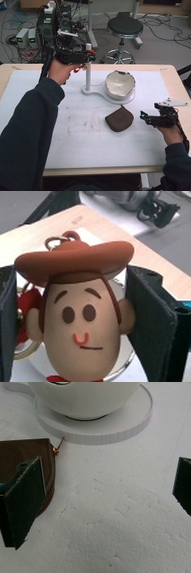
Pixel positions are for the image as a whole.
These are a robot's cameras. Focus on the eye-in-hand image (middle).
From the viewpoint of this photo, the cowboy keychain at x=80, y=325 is 95 millimetres away.
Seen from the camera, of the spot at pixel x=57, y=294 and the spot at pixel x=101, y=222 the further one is the spot at pixel x=101, y=222.
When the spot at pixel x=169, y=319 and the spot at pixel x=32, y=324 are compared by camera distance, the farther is the spot at pixel x=32, y=324.
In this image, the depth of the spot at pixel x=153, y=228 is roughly 2087 millimetres.
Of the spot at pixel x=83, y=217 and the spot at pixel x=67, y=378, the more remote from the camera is the spot at pixel x=83, y=217.
